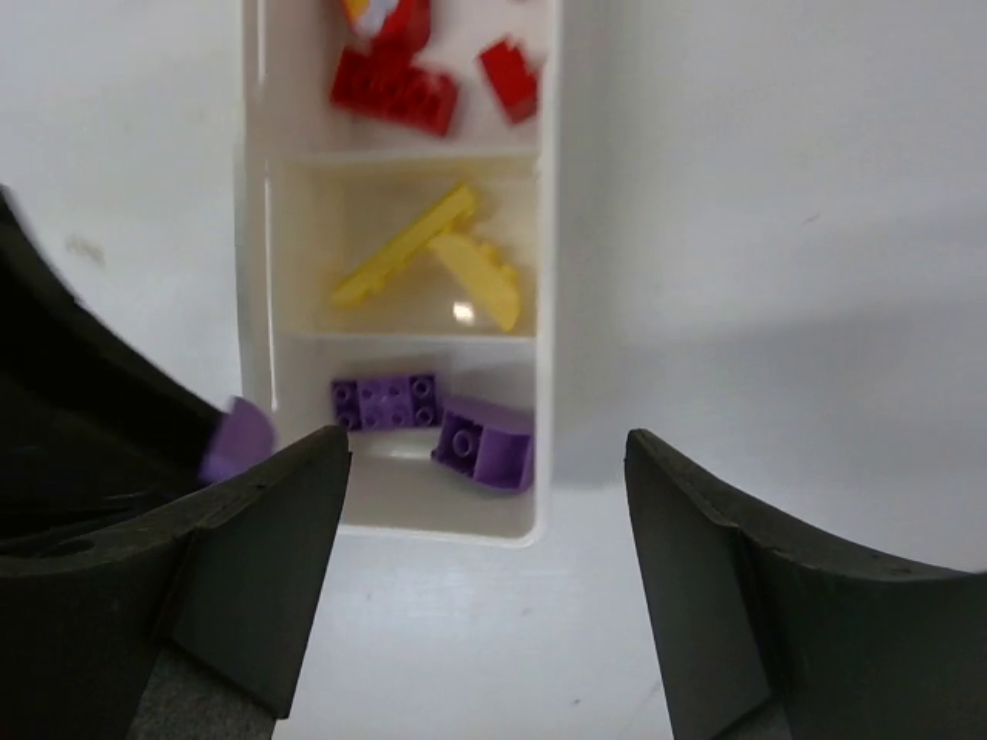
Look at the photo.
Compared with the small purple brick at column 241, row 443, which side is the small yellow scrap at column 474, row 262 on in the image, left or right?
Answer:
right
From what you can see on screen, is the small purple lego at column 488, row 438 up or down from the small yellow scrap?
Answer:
down
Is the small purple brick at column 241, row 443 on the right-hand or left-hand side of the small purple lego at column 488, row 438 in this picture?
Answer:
left
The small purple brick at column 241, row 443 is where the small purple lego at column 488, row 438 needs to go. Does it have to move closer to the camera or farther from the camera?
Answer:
closer
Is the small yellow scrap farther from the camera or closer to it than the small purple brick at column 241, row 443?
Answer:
farther
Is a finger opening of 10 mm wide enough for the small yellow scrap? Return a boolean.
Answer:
false
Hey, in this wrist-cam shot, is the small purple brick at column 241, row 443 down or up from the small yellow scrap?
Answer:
down
